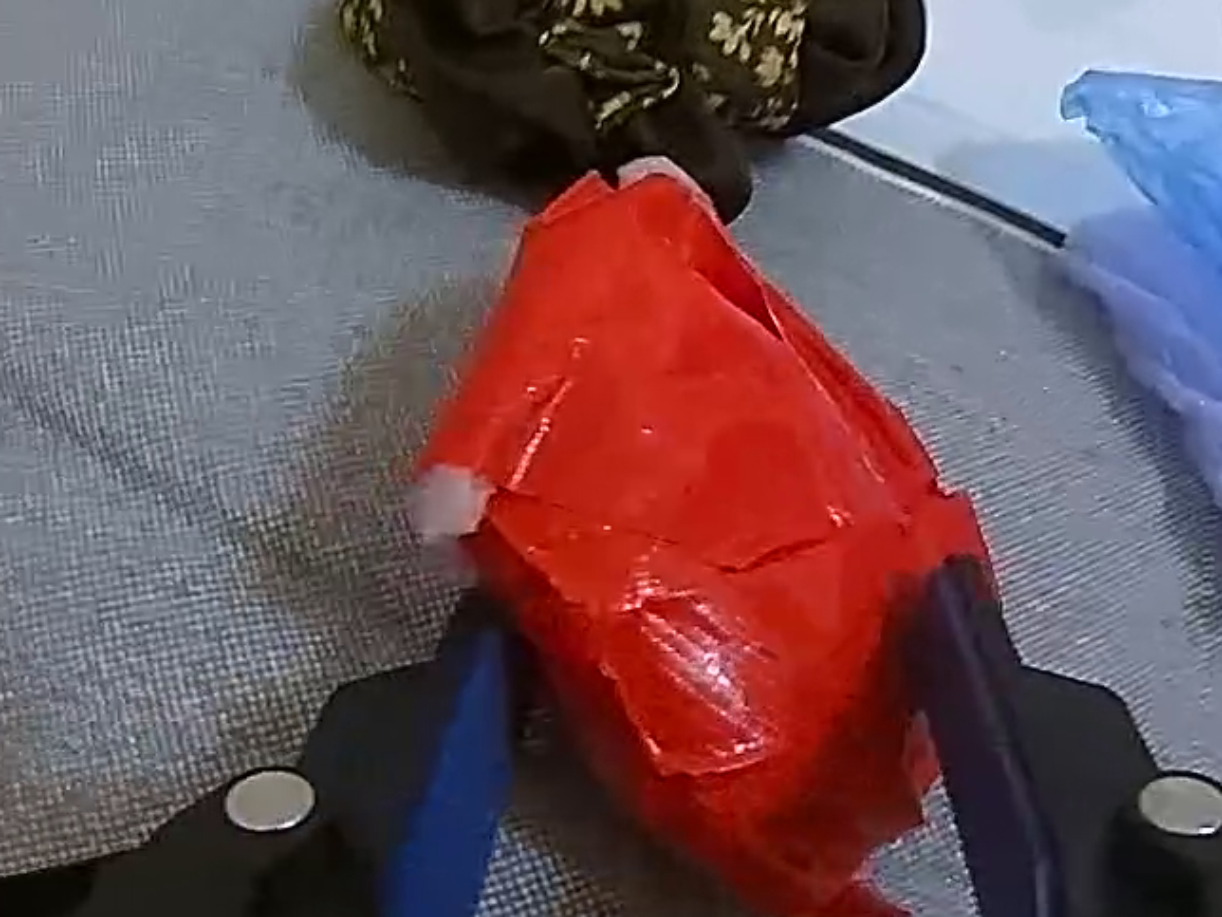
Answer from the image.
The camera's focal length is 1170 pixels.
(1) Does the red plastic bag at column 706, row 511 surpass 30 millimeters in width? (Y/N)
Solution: Y
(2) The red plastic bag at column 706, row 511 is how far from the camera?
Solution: ~11 centimeters
